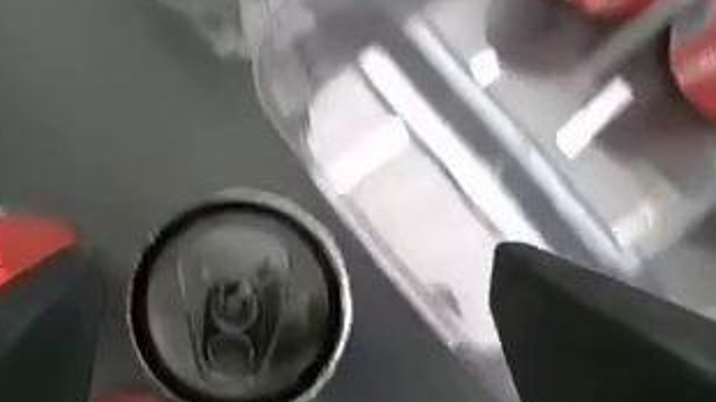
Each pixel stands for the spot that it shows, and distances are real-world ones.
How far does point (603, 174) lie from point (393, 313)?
112 millimetres

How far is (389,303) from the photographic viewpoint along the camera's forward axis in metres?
0.347

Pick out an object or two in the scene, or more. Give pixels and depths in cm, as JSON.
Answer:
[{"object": "dark-topped can", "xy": [236, 301], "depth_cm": 18.9}]

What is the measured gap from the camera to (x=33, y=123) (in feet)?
1.150

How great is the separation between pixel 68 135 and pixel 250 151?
91 mm

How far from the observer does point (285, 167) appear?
1.155 ft

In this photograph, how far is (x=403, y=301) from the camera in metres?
0.347

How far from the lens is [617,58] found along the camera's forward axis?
0.362 meters

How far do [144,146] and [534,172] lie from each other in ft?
0.592

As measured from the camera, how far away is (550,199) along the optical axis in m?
0.353

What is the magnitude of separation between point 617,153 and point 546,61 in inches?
2.03

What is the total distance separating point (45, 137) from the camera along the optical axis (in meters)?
0.350

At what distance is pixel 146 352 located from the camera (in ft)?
0.620

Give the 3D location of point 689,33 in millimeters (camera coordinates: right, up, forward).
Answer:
(136, 71, 335)

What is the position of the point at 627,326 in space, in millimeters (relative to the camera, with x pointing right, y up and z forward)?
(27, -13, 84)
